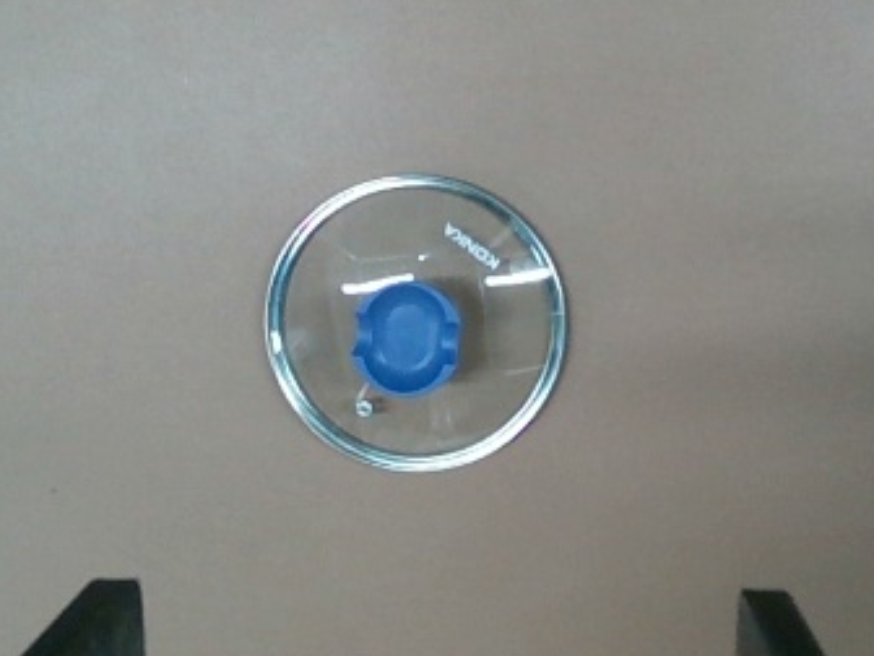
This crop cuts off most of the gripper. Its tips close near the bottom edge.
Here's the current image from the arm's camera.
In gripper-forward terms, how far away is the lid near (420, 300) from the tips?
about 36.7 cm
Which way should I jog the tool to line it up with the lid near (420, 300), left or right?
left
